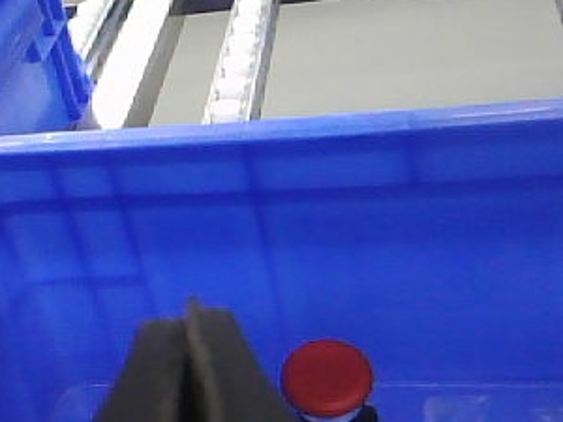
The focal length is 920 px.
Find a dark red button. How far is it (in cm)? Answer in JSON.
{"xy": [327, 379], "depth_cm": 39.3}
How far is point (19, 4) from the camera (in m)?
0.646
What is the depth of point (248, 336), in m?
0.474
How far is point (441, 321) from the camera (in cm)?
44.3
